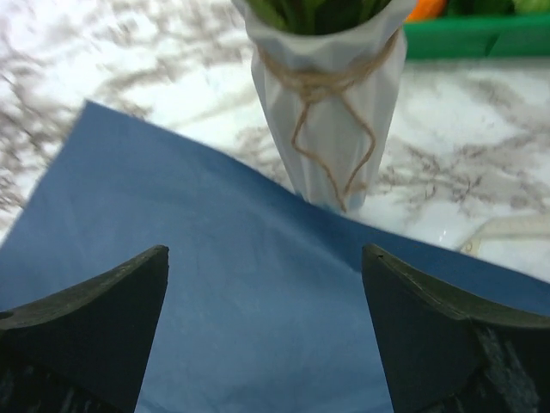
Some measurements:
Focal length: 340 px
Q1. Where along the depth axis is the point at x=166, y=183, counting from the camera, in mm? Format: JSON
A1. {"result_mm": 382}

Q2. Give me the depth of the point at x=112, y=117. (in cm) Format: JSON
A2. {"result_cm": 42.0}

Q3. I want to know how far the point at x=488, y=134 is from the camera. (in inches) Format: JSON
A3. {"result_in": 13.2}

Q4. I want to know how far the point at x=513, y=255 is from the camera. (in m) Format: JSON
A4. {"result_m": 0.304}

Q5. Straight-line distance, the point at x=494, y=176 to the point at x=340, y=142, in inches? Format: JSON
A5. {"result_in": 8.9}

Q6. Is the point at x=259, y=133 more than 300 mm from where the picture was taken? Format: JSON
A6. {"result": true}

